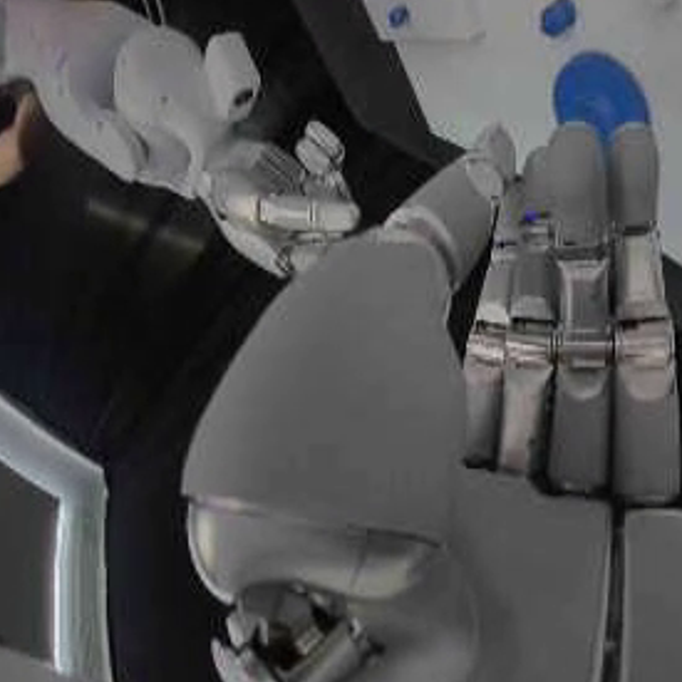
Q: Which of the two, pixel (189,593) or pixel (425,90), is further from the camera? Answer in a sentence.
A: Of the pair pixel (189,593) and pixel (425,90), the one farther out is pixel (189,593).
Q: I need to know: is pixel (641,95) over 40 millimeters from the camera?
A: yes
Q: What's the z-distance of pixel (174,276) from the camera? Answer in a sentence.
A: From where the picture was taken, pixel (174,276) is about 1463 millimeters away.
Q: Report the depth value at pixel (137,254). Answer in a sentence.
A: The camera sees pixel (137,254) at a depth of 1321 millimeters.
